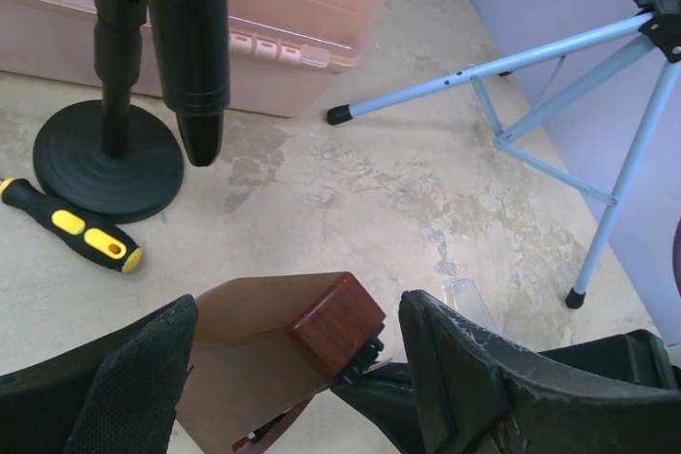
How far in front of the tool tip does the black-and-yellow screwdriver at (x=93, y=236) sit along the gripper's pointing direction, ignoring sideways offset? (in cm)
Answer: About 10.4 centimeters.
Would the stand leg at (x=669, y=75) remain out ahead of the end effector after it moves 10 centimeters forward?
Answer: Yes.
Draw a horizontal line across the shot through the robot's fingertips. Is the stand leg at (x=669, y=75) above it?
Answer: Yes.
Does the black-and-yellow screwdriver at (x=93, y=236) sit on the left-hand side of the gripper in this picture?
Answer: Yes.
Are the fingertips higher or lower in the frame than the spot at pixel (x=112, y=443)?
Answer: Higher.
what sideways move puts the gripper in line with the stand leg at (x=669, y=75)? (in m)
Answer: Right 0.326 meters.
